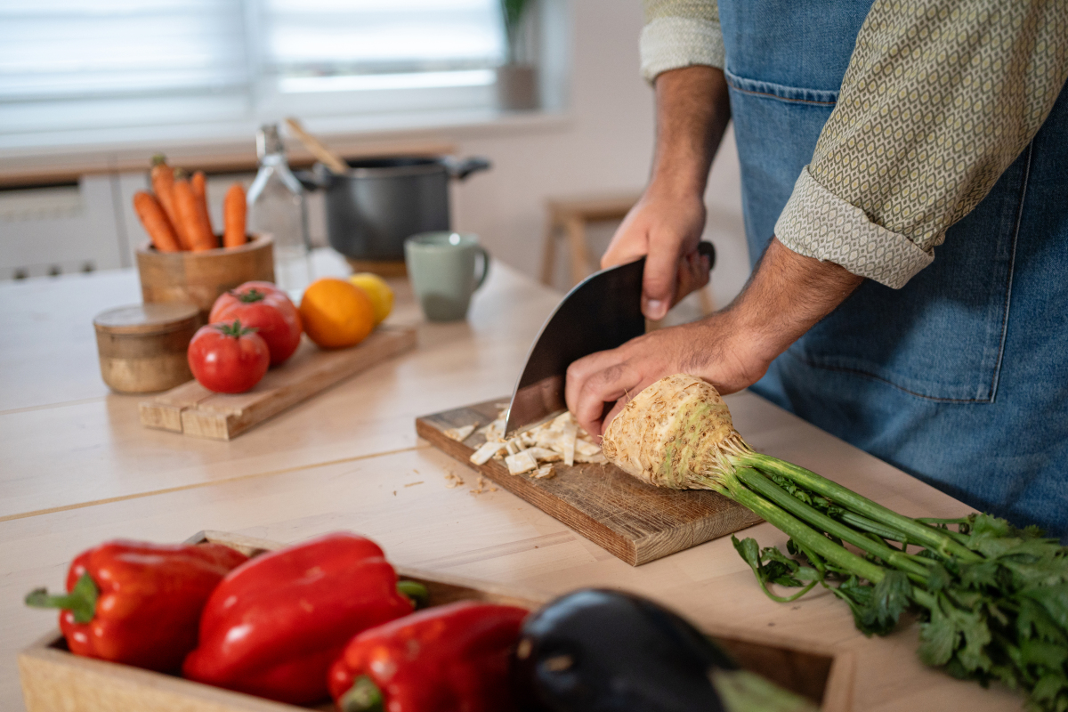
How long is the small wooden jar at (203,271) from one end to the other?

0.5 ft

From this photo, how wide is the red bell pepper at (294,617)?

0.3 ft

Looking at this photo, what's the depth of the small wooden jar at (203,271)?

4.4 ft

